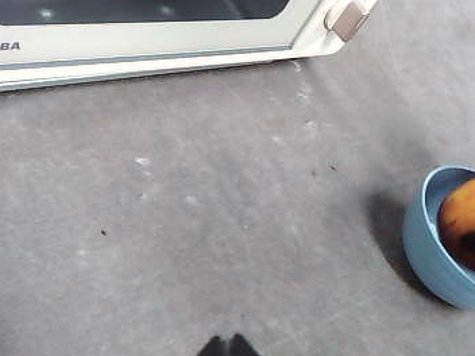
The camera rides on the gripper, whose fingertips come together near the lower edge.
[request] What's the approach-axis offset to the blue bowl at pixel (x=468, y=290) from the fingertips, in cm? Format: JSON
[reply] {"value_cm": 27.5}
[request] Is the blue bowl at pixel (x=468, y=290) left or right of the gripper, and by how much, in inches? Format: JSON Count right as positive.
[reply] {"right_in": 6.5}
